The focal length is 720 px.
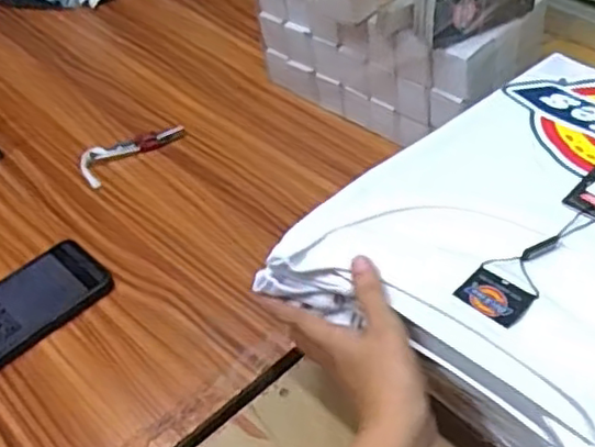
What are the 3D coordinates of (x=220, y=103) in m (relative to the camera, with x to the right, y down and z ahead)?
(-0.085, -0.134, 0.818)

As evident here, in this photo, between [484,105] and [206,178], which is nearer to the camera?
[484,105]

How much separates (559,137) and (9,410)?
1.550ft

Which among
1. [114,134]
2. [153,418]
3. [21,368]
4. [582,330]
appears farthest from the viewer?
[114,134]

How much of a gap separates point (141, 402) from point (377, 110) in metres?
0.360

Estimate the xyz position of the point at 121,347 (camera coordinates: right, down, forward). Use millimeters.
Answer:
(-143, 102, 606)

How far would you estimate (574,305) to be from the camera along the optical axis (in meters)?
0.414

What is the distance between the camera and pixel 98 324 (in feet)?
2.055

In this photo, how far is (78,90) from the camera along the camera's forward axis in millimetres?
887

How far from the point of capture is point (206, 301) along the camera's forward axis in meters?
0.622

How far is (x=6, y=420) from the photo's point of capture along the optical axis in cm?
56.9

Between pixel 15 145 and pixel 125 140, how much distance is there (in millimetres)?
125

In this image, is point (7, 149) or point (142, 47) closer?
point (7, 149)

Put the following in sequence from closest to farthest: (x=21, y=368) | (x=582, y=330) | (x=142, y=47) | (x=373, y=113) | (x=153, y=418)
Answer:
1. (x=582, y=330)
2. (x=153, y=418)
3. (x=21, y=368)
4. (x=373, y=113)
5. (x=142, y=47)

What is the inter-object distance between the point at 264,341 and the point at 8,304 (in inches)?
8.95

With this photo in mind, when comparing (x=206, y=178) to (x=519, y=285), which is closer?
(x=519, y=285)

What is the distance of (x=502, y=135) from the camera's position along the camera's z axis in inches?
21.49

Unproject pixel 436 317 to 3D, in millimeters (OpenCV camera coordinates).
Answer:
(81, 55, 411)

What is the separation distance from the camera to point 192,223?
69.5cm

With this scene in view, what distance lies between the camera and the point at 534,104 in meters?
0.571

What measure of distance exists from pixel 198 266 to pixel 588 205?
0.342 meters

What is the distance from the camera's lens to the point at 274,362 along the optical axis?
1.863ft

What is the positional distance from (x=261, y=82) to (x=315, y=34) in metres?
0.131
